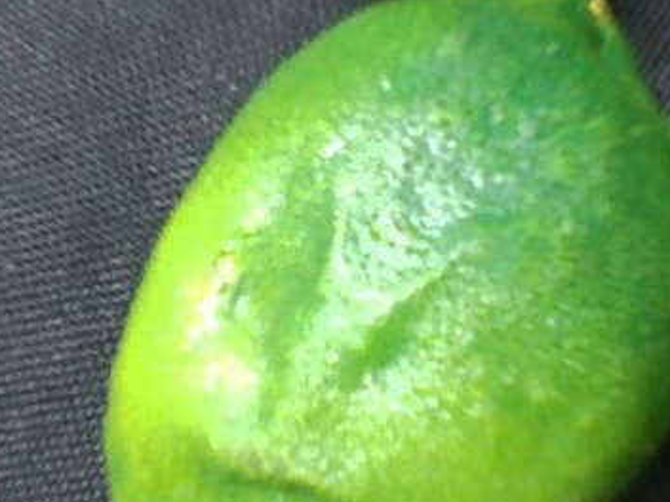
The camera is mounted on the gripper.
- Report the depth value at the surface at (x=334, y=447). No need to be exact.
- 11 centimeters.
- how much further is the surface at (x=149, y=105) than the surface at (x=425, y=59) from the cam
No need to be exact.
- 6 centimeters.
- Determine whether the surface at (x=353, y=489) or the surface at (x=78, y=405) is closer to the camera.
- The surface at (x=353, y=489).
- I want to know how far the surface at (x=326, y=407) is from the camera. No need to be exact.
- 11 centimeters.
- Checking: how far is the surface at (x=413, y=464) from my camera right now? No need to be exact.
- 11 centimeters.
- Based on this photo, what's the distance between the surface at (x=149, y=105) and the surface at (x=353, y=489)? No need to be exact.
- 8 centimeters.
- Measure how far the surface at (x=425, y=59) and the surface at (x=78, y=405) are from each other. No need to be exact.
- 9 centimeters.
